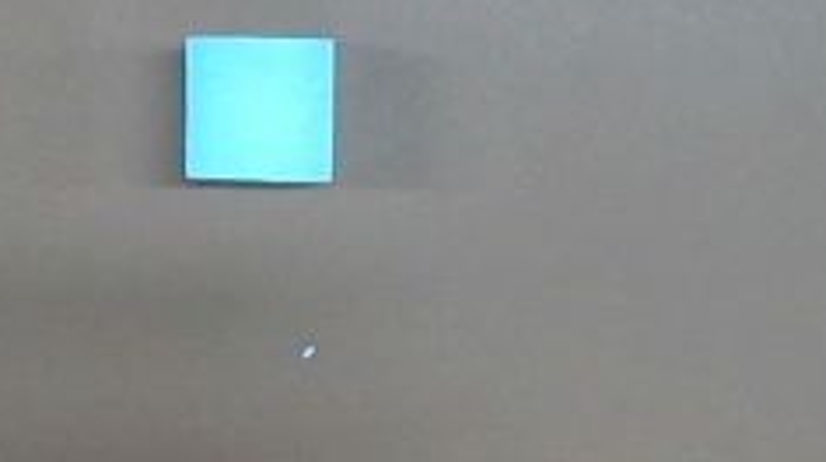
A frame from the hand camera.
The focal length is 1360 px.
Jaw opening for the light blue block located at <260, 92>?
2.4 inches

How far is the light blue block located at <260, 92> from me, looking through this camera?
21.9 inches

